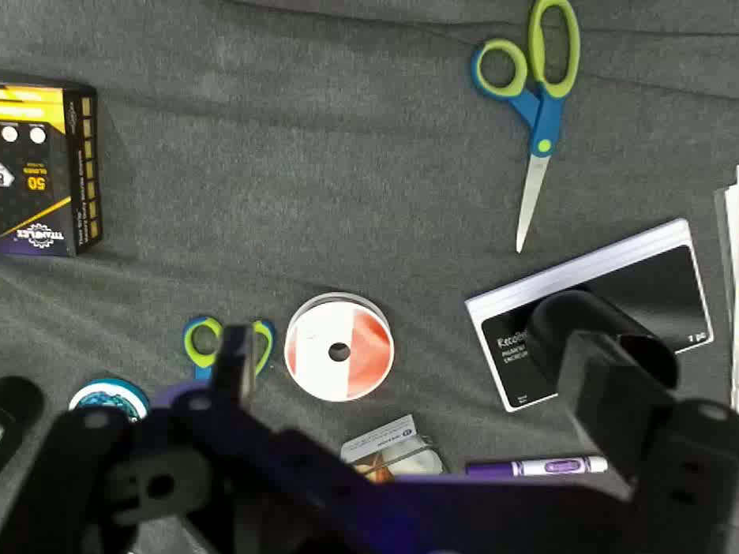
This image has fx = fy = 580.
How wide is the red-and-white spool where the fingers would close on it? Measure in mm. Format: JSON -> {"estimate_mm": 102}
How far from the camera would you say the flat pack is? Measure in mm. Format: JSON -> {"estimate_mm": 503}
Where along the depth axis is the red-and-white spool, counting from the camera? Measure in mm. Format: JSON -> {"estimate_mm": 535}
